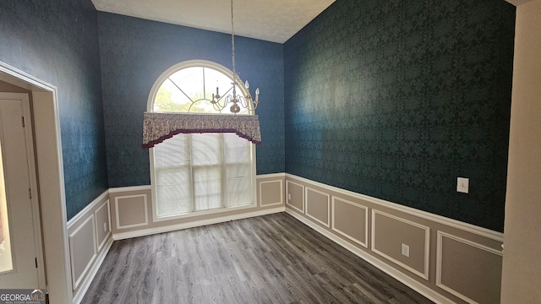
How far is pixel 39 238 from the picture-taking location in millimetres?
1961

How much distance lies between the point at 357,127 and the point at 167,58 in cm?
327

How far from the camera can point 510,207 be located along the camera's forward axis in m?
1.18

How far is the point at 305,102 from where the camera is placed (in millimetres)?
3973

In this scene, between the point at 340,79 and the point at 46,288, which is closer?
the point at 46,288

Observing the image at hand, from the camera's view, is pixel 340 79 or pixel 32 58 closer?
pixel 32 58

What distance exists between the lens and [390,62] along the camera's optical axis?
2422 millimetres

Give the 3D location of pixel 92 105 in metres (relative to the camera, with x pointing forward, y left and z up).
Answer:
(2.92, 2.39, 0.62)

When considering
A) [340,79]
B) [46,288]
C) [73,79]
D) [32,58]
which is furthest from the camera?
[340,79]

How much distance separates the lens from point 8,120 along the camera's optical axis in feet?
6.07

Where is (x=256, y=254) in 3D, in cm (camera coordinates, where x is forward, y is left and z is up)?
(301, 19, -142)

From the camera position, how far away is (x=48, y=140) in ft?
6.25

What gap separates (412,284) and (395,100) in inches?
77.6

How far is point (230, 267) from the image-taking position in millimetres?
2723

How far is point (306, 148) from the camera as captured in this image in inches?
158

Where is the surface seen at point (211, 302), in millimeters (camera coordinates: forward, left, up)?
(2143, 580, -1490)

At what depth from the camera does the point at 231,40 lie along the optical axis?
13.5 feet

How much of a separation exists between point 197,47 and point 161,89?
3.22ft

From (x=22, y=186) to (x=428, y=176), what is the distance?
3749 millimetres

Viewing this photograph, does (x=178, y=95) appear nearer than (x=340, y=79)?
No

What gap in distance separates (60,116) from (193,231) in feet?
8.28

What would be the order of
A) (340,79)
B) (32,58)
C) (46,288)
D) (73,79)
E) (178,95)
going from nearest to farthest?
1. (32,58)
2. (46,288)
3. (73,79)
4. (340,79)
5. (178,95)

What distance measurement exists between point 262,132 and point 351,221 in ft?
7.77
